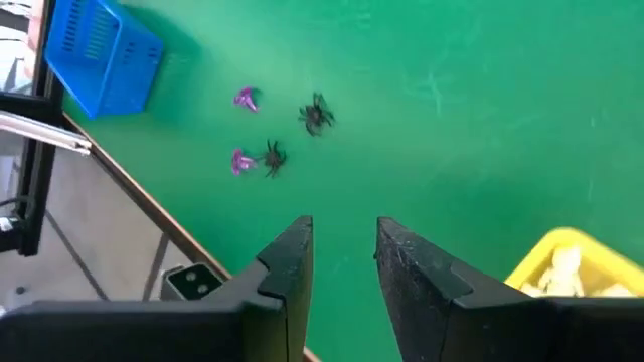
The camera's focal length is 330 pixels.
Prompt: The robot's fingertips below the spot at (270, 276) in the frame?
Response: no

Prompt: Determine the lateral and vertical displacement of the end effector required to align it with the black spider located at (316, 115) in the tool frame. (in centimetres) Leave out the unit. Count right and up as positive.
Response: (-1.4, 1.2)

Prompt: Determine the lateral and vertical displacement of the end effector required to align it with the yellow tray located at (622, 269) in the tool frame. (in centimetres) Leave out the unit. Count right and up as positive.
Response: (10.4, -2.0)

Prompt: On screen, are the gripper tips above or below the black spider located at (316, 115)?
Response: below

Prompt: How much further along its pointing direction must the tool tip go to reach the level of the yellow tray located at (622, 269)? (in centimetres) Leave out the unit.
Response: 0.8

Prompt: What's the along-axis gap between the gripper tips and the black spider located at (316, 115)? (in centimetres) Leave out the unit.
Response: 16.5

